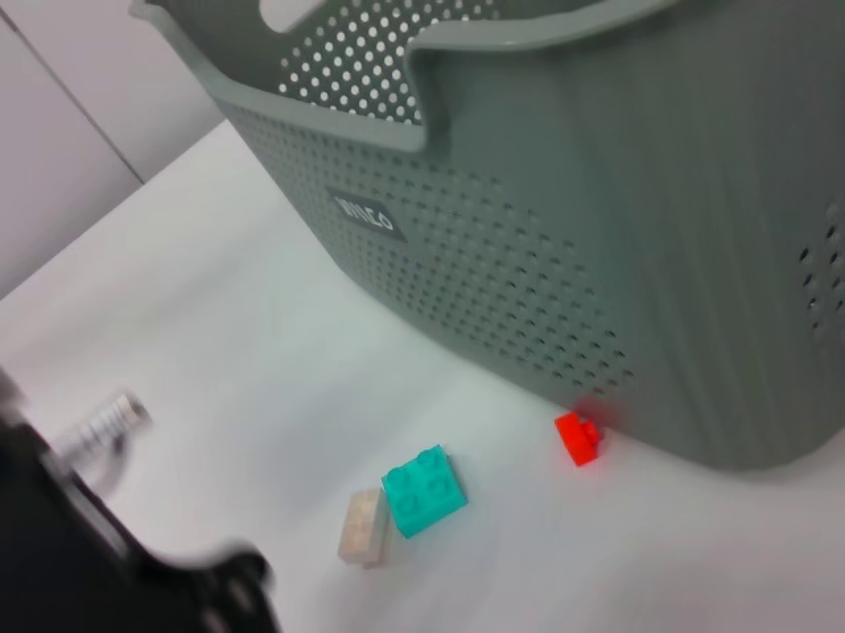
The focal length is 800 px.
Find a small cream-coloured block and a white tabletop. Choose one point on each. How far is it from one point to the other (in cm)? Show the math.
Small cream-coloured block: pixel (361, 529), depth ≈ 35.5 cm
White tabletop: pixel (239, 356), depth ≈ 50.6 cm
Gap across the image ≈ 11.4 cm
Depth gap = 50.6 - 35.5 = 15.1 cm
Total distance = √(gap across the image² + depth gap²) = √(11.4² + 15.1²) = 18.9 cm
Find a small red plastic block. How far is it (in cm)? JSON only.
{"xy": [577, 437], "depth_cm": 32.8}
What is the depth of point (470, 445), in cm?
36.9
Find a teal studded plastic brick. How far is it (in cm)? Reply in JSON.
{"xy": [425, 489], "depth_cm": 34.9}
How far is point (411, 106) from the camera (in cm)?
52.9
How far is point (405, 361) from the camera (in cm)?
42.9
